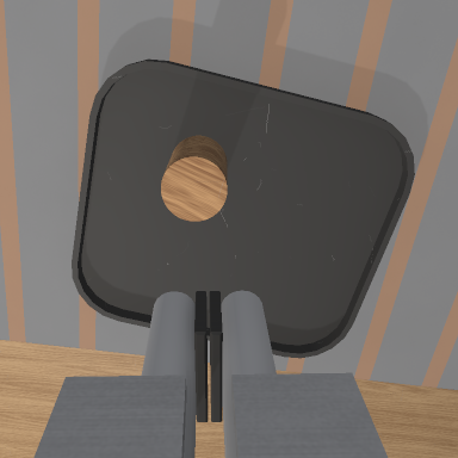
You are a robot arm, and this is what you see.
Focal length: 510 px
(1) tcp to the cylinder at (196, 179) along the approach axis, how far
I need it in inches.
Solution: approx. 4.0in
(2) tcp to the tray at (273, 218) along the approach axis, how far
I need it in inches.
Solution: approx. 5.6in
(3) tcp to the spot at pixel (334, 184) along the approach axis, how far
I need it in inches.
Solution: approx. 5.5in
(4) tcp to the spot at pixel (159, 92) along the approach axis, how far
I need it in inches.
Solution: approx. 5.7in
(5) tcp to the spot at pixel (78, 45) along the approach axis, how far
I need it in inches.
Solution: approx. 5.8in
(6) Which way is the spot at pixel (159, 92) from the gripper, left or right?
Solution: left
